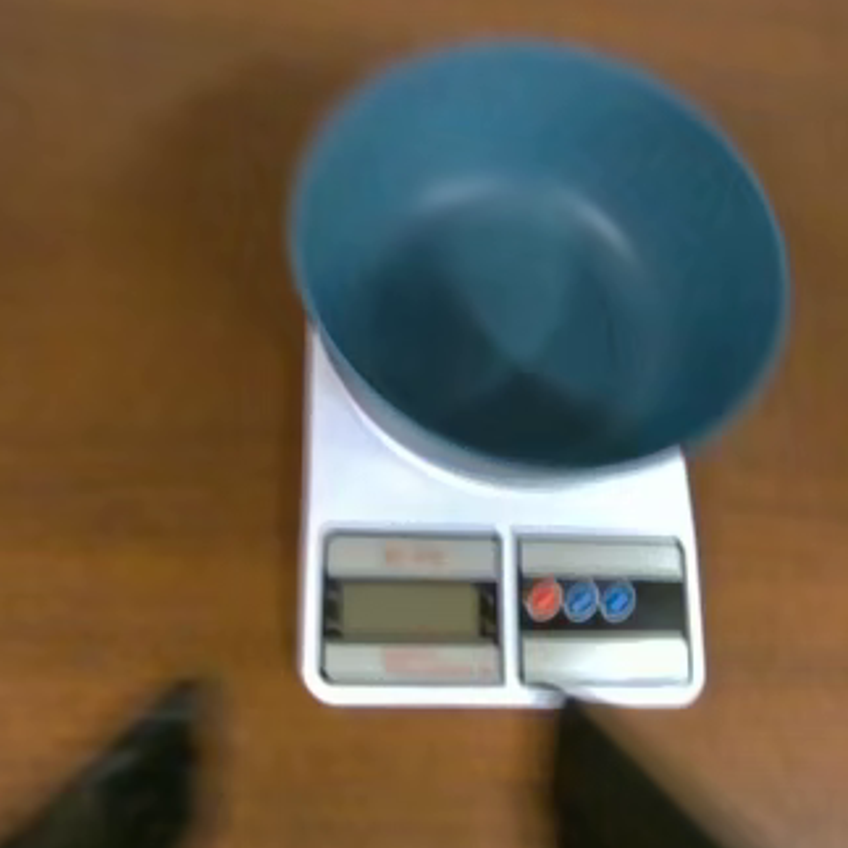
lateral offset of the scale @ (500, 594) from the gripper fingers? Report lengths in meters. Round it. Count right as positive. 0.04
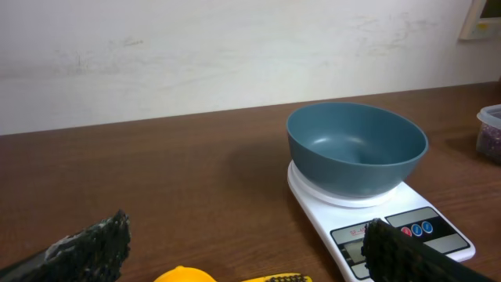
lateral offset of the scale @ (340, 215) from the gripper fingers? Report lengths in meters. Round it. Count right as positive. 0.11
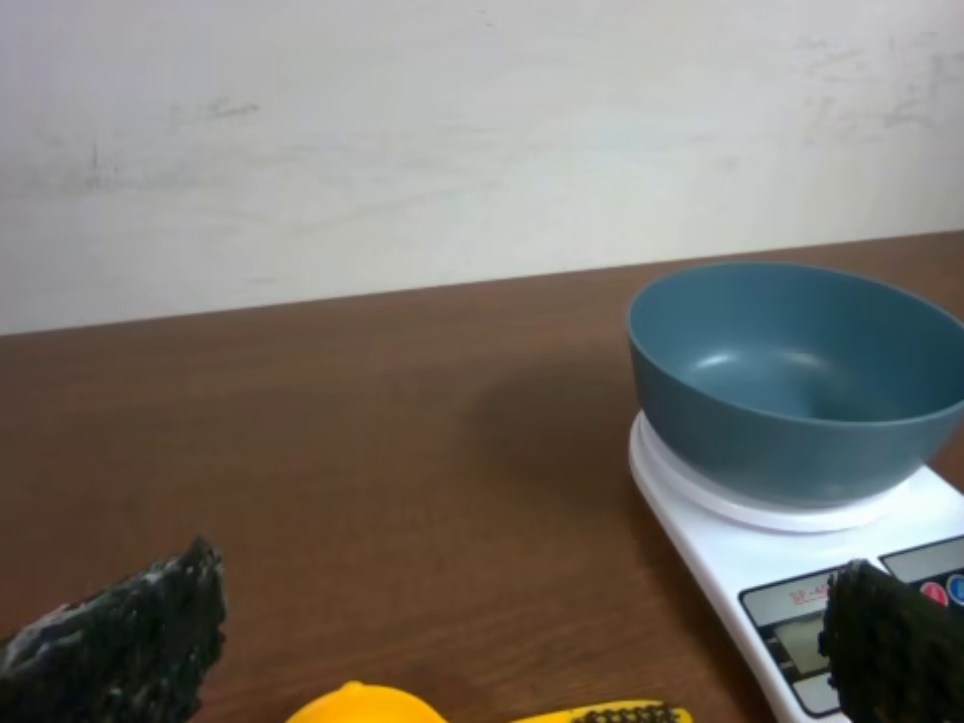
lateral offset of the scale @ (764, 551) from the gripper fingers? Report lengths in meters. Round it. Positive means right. 0.11
